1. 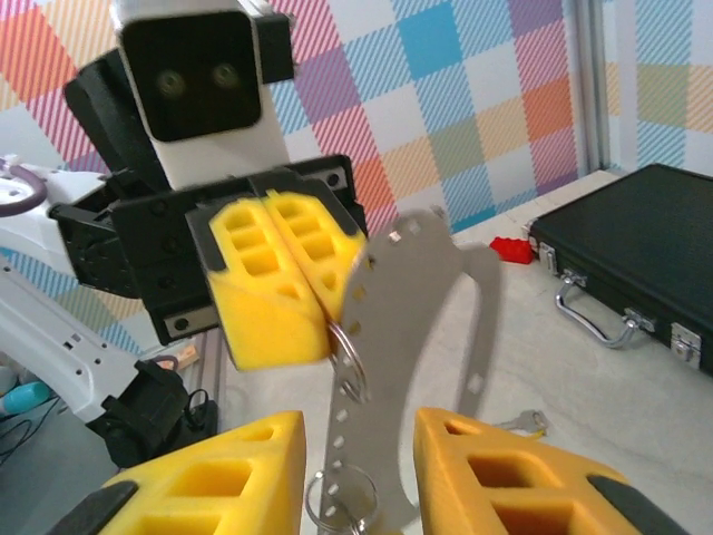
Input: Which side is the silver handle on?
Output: right
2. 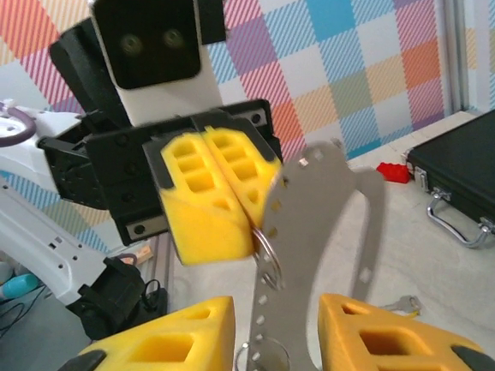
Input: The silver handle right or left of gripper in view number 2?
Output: right
